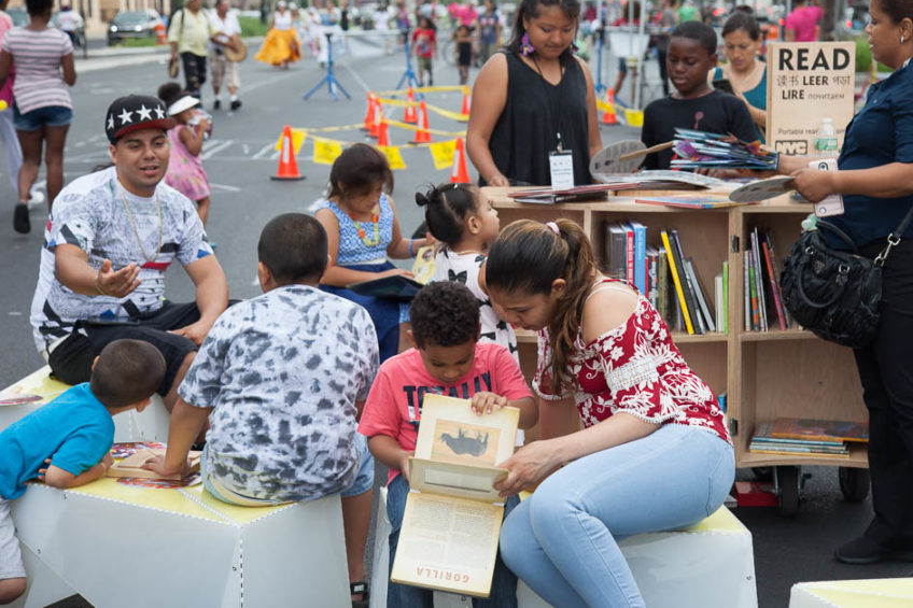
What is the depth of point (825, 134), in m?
5.217
